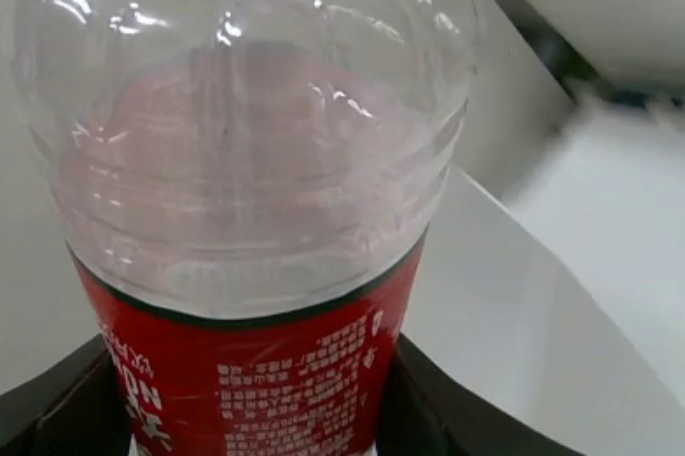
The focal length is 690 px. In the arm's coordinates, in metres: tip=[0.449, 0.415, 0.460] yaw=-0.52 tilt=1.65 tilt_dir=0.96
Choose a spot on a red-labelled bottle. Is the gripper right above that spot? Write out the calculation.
Red-labelled bottle: at (252, 357)
Spot straight below the gripper: below the image
Offset right in the image: about 0.031 m
Offset up in the image: about -0.038 m (measured parallel to the ground, though from here the point appears above the landing spot)
Image right, in the arm's axes = (cos(yaw), sin(yaw)) = (cos(-0.52), sin(-0.52)) = (0.868, -0.497)
Image up, in the arm's axes = (-sin(yaw), cos(yaw)) = (0.497, 0.868)
Move = offset right * image right + offset up * image up = 0.031 * (0.868, -0.497) + (-0.038) * (0.497, 0.868) = (0.008, -0.048) m
New position = tip + move = (0.449, 0.415) + (0.008, -0.048) = (0.457, 0.367) m
Distance to move = sqrt(0.008^2 + (-0.048)^2) = 0.049 m
Lined up (within 0.02 m)? 0.049 >= 0.02, so no
